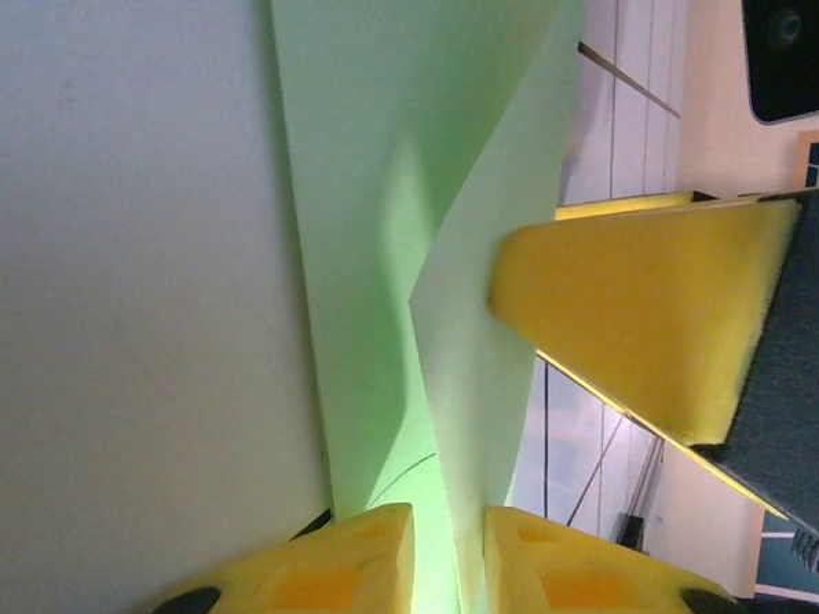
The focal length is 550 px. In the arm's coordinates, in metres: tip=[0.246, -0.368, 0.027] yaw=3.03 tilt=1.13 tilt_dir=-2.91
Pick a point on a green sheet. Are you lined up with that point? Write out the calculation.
Green sheet: at (415, 99)
Where the gripper would land if lowered vertically: (446, 531)
Offset right in the picture ≈ 0.020 m (measured in the arm's xy plane; from this camera angle, the point appears left of the landing spot)
Offset up in the picture ≈ 0.077 m
Picture right, in the arm's axes = (cos(yaw), sin(yaw)) = (cos(3.03), sin(3.03)) = (-0.994, 0.111)
Picture up, in the arm's axes = (-sin(yaw), cos(yaw)) = (-0.111, -0.994)
Move = offset right · picture right + offset up · picture up = 0.020 · (-0.994, 0.111) + 0.077 · (-0.111, -0.994) = (-0.028, -0.074) m
New position = tip + move = (0.246, -0.368) + (-0.028, -0.074) = (0.218, -0.442) m
Distance to move = √((-0.028)² + (-0.074)²) = 0.079 m
Lined up (within 0.02 m)? 0.079 ≥ 0.02, so no
